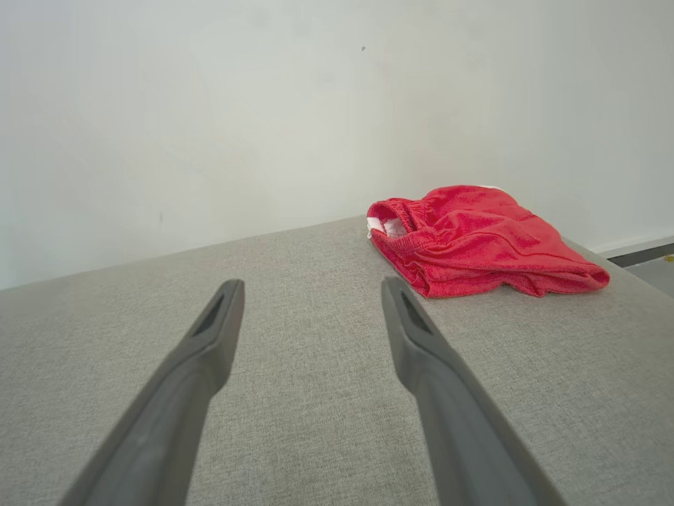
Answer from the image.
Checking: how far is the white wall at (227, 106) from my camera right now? roughly 0.545 m
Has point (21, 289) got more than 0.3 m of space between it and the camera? yes
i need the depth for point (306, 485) roughly 0.163 m
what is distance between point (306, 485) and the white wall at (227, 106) roughly 0.538 m
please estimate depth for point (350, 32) roughly 0.540 m
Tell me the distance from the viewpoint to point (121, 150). roughly 0.539 m
